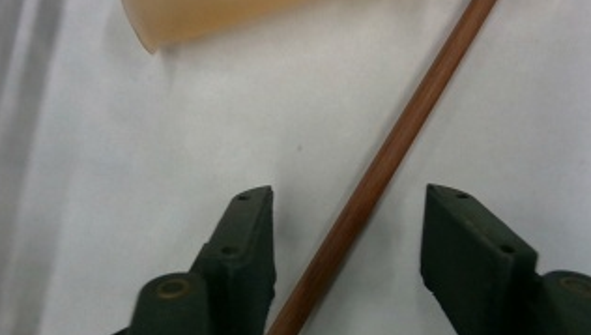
Guess how far point (251, 180) is from the lens. Roughly is fine.
Roughly 5 inches.
How far from point (17, 131) is point (328, 298)? Roughly is fine.
Roughly 4 inches.
Need depth of point (376, 309) from the camera. Roughly is fine.
Roughly 5 inches.
At what distance from the camera does point (88, 98) appear? Roughly is fine.
Roughly 5 inches.
Work out how far point (328, 298) is from the camera's viewpoint. Roughly is fine.
Roughly 5 inches.
